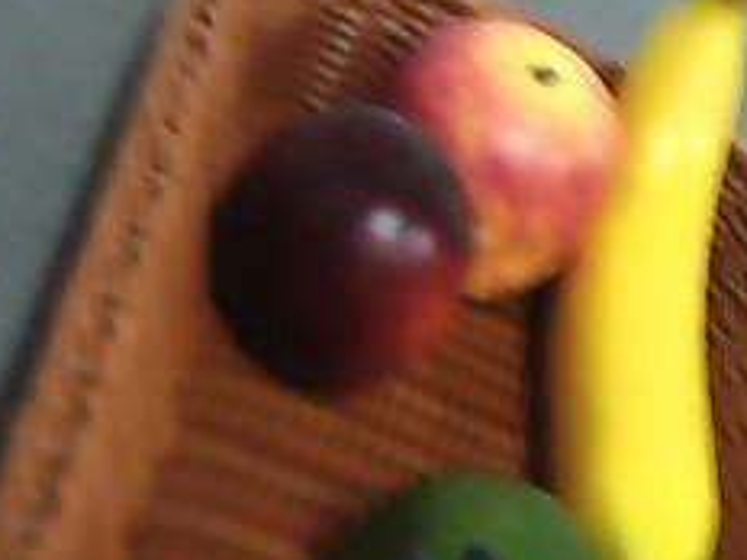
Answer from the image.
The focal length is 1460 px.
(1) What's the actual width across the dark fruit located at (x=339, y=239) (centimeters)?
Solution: 6 cm
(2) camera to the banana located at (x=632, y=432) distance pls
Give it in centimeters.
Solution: 36 cm
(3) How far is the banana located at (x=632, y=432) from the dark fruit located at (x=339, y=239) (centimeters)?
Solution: 9 cm
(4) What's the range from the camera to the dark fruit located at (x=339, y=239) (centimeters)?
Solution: 33 cm
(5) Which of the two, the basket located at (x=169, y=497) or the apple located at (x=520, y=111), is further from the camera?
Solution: the apple
